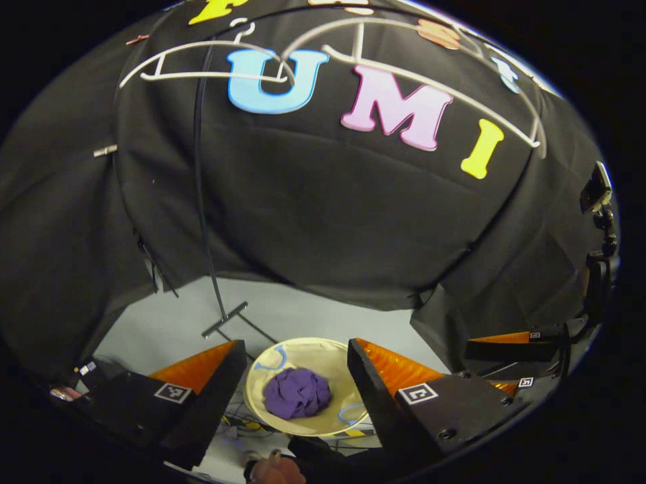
> Is the spot at (251, 261) less than 700 mm away from where the picture was taken?
nope
> Quick one: the spot at (262, 171) or the spot at (344, 119), which is farther out from the camera?
spot at (262, 171)
> What's farther from the viewpoint: the spot at (236, 306) or the spot at (468, 216)?
spot at (236, 306)
> Say the depth of the spot at (424, 174). Use mm. Number only.
720
> What's the camera's distance to the spot at (279, 208)? Use mm. Number only.
808
